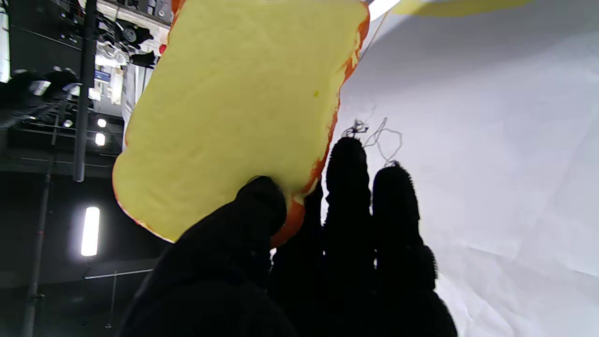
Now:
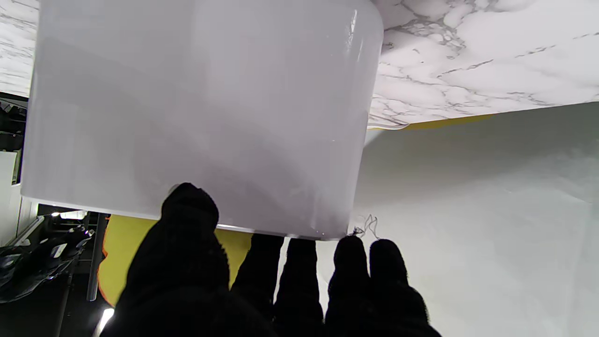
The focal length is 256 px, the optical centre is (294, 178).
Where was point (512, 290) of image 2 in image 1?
[508, 168]
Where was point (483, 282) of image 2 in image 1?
[481, 163]
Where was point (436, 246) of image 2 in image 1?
[442, 132]
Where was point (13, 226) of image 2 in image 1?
out of view
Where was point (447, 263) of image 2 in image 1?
[449, 147]
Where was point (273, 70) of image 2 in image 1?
out of view
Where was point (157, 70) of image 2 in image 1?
out of view
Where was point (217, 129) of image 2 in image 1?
out of view
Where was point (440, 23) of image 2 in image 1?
out of view
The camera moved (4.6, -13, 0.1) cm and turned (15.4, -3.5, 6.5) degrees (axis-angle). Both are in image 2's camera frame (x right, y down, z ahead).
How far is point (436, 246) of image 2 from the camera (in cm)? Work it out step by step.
In image 1: (442, 132)
Lens distortion: small
With the camera's turn undone = (442, 132) rotated by (-15.4, 3.5, -6.5) degrees = (458, 183)
Disparity in y = 183 - 246 = -63 px
Pixels from centre = 183 - 178 = 5 px
Depth = (focal length * move down - pixels from centre * move ahead) / disparity = (256 * (-13) - 5 * 0.1) / (-63) = (-3328 - 0.5) / (-63) = -3328.5 / (-63) = 52.8 cm
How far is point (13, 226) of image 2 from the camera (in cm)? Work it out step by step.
In image 1: out of view, so can't triangulate
Depth ~ 434.5 cm
